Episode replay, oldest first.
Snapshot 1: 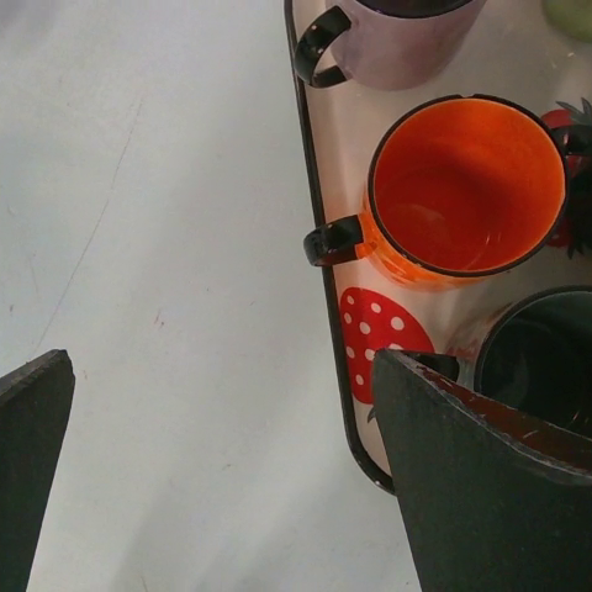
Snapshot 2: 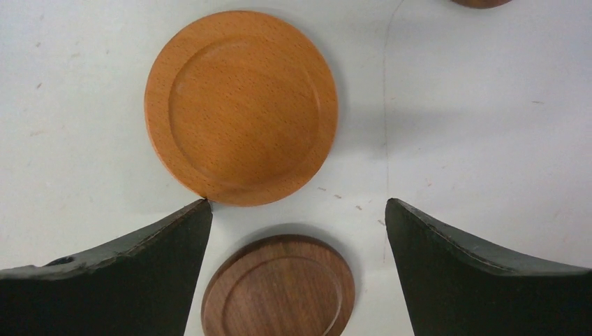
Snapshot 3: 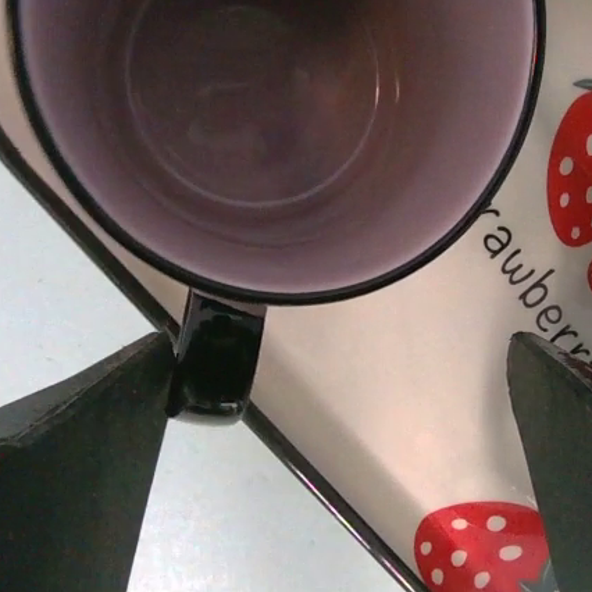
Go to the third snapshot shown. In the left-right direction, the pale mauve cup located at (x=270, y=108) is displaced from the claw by 20 mm left.
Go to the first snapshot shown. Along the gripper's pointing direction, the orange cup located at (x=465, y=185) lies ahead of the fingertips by 172 mm.
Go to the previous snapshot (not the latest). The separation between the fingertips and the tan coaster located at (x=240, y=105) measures 55 mm.
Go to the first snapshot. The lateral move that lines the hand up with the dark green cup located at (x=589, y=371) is 203 mm right.
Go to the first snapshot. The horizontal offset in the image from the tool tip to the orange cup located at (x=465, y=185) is 146 mm right.
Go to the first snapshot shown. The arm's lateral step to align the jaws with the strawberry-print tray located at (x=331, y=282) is 66 mm right.
